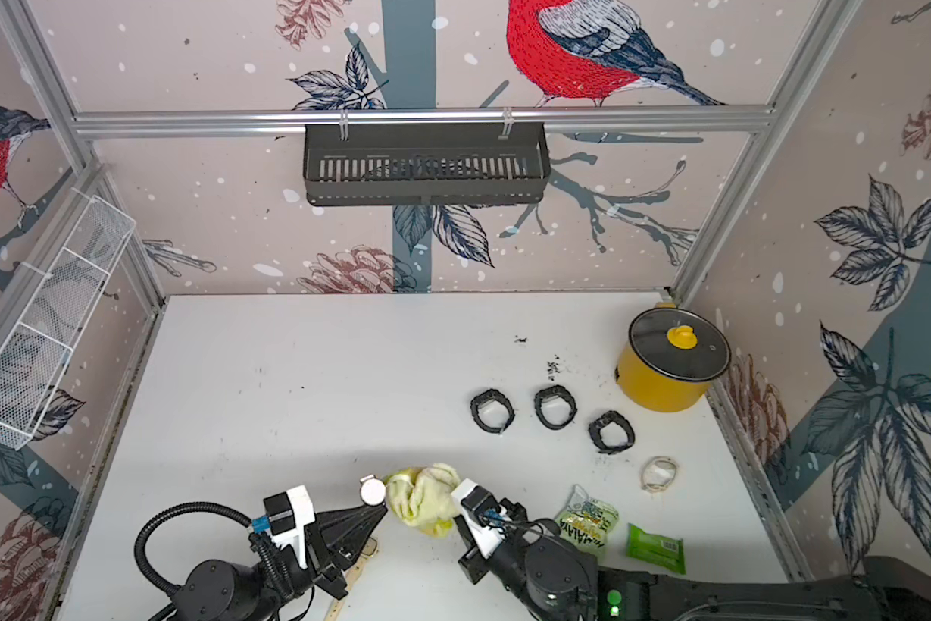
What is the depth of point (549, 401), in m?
1.027
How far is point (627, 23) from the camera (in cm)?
85.9
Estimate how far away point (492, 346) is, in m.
1.154
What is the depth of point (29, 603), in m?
0.850
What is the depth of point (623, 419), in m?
0.997
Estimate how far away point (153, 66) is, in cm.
90.0
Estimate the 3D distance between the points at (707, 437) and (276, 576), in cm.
82.5
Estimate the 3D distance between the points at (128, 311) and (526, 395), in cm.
85.3
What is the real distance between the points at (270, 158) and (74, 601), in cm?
79.8
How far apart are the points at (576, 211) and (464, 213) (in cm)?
22.9
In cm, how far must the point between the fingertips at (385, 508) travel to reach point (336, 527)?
6.2
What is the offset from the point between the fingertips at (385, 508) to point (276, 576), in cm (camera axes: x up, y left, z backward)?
-6.5, 12.1, 3.6
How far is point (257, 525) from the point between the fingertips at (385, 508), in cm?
15.5
